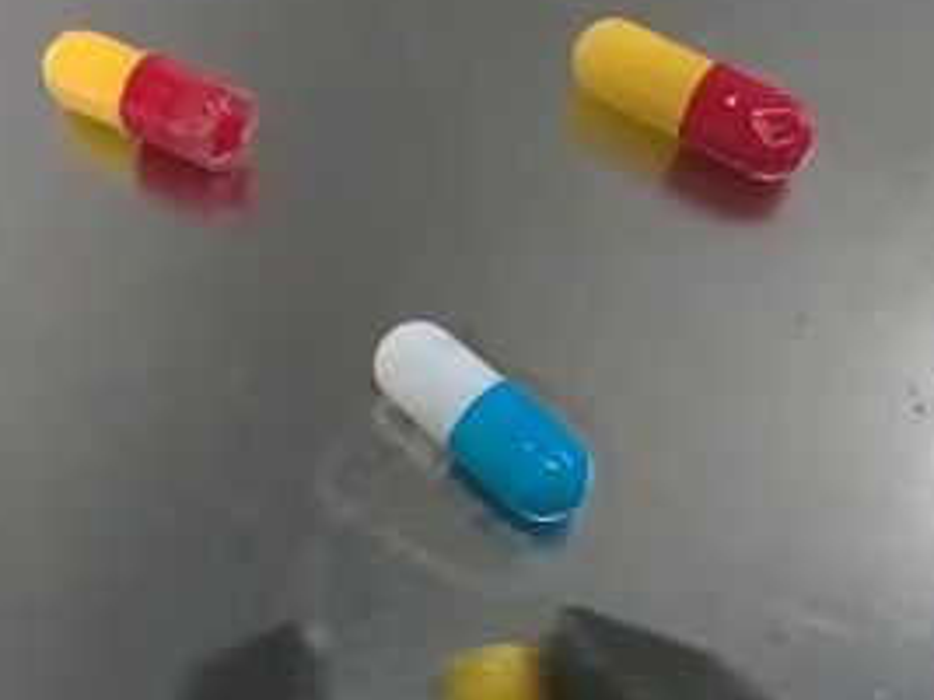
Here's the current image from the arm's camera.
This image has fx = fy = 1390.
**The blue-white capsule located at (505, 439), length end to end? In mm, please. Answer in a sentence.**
The actual length of the blue-white capsule located at (505, 439) is close to 21 mm.

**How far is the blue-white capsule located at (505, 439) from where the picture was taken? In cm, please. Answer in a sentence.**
The camera is separated from the blue-white capsule located at (505, 439) by 10.8 cm.

